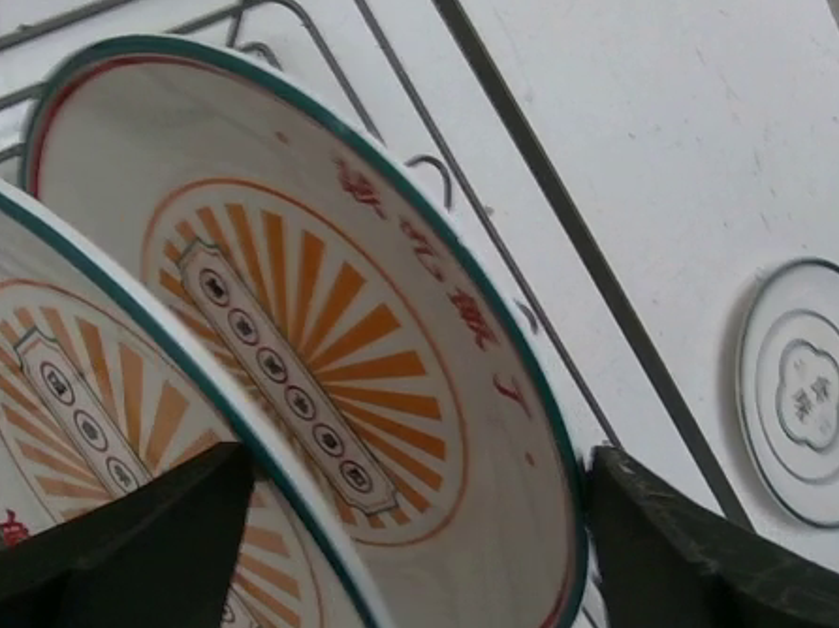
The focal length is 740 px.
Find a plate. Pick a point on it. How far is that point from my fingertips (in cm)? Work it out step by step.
Where the fingertips would meet: at (414, 462), depth ≈ 14.9 cm
Plate: at (269, 222), depth ≈ 16.3 cm
Forward = object depth - fingertip depth = 16.3 - 14.9 = 1.4 cm
Right of the fingertips ≈ -3.2 cm
Down from the fingertips ≈ -5.1 cm
Distance = √(forward² + right² + down²) = √(1.4² + (-3.2)² + (-5.1)²) = 6.2 cm
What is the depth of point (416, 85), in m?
0.37
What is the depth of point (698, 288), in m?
0.46
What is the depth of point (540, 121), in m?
0.41
